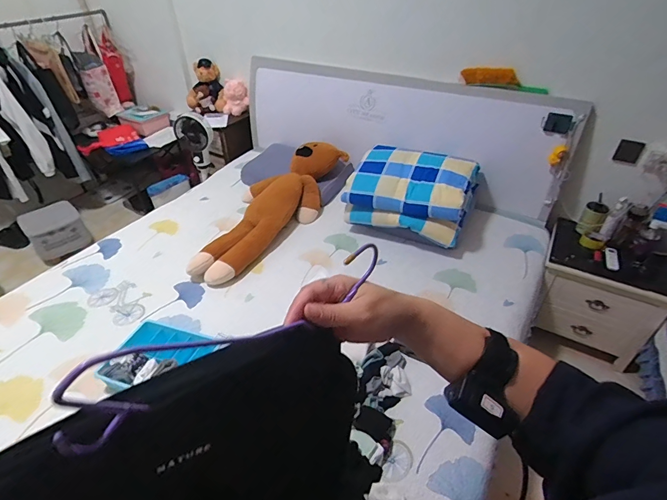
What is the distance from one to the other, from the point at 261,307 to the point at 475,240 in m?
0.94

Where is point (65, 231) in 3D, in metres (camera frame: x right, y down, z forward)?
(-1.553, -0.105, 2.198)

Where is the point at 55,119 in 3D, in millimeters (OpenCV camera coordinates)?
(-1637, -766, 2233)

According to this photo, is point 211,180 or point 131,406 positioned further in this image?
point 211,180

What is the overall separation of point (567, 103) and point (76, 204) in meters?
2.79

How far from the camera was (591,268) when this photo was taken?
150.1 centimetres

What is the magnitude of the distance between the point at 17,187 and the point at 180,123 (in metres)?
1.04

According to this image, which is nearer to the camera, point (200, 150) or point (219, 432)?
point (219, 432)

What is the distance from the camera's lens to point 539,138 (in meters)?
1.62

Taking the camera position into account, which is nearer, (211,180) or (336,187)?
(336,187)

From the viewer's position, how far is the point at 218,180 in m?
2.22

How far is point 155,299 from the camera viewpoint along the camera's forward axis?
4.714ft

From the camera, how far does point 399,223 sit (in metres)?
1.58

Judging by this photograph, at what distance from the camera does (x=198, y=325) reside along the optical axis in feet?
4.49

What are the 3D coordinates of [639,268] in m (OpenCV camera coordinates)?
(1.287, 0.076, 1.582)

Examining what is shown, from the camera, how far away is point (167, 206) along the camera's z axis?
2014 millimetres

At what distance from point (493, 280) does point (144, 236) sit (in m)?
1.54

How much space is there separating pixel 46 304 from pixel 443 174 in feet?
5.38

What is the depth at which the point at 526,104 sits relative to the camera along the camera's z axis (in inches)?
61.22

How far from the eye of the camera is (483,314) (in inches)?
57.59

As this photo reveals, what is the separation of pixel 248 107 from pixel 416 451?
6.749 feet

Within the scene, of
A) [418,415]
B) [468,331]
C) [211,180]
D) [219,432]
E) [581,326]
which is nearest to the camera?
[468,331]

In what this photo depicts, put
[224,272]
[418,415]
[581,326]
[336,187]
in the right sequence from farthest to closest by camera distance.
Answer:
1. [336,187]
2. [581,326]
3. [224,272]
4. [418,415]
